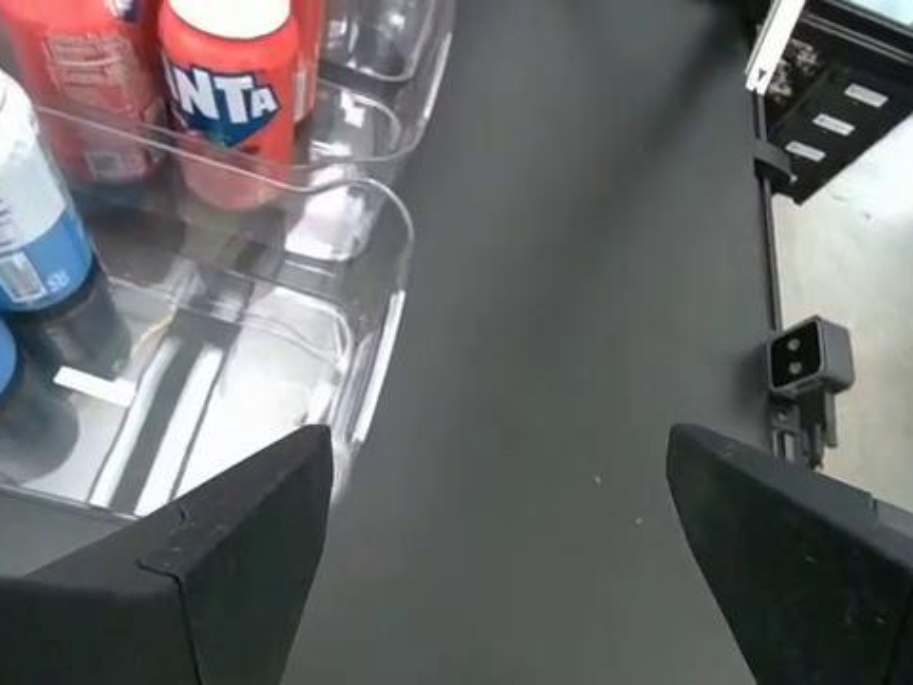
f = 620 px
<question>Horizontal and vertical move so the jaws point at the red can at (84,40) (inches)? Reply in plain English.</question>
<answer>Jog 6.7 inches left and 3.6 inches up.</answer>
<question>what's the forward distance to the red can at (84,40) from the fingertips along the gripper's pointing direction
In inches, please. Reply in plain English.</question>
<answer>8.1 inches from the fingertips.</answer>
